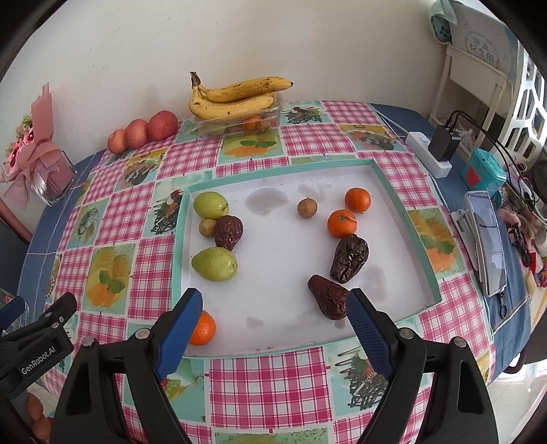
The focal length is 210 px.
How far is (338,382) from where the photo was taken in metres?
0.168

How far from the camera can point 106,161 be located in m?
0.431

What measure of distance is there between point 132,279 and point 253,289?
7.13 inches

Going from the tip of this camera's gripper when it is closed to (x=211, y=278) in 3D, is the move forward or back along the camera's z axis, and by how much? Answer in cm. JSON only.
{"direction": "forward", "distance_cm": 8.6}

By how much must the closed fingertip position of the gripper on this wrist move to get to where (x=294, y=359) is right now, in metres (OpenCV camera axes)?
(0.021, 0.093, 0.059)

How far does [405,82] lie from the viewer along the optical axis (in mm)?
395

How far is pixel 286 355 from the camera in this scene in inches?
7.54

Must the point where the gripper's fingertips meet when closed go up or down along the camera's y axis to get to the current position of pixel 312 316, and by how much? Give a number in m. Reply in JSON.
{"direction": "down", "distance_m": 0.051}

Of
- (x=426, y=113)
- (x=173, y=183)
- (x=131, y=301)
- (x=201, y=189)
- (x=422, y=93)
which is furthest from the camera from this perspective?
(x=426, y=113)

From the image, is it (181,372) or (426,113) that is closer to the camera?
(181,372)

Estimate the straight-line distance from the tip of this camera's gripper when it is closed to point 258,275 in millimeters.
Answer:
111

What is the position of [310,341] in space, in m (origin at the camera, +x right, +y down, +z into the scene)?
(0.040, 0.111, 0.196)

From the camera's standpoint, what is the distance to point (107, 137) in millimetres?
459

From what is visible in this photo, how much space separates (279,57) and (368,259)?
484mm

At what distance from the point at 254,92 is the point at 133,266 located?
0.391 m

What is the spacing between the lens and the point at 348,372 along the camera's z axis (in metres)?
0.173

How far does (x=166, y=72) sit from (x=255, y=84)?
255 mm

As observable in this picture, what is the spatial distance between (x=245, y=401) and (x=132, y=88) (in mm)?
693

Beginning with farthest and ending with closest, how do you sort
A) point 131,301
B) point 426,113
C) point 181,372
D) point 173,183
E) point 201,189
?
point 426,113
point 173,183
point 201,189
point 131,301
point 181,372

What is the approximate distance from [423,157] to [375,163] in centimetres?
15.6

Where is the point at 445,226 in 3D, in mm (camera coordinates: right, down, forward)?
(276, -12, 250)

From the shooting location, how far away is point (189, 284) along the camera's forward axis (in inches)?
9.34

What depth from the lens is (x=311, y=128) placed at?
393 mm

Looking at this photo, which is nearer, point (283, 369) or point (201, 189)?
point (283, 369)

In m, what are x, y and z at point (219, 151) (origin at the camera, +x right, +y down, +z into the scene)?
(-0.099, -0.157, 0.363)

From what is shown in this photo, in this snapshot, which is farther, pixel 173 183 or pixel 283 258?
pixel 173 183

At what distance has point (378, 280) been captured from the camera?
0.724 ft
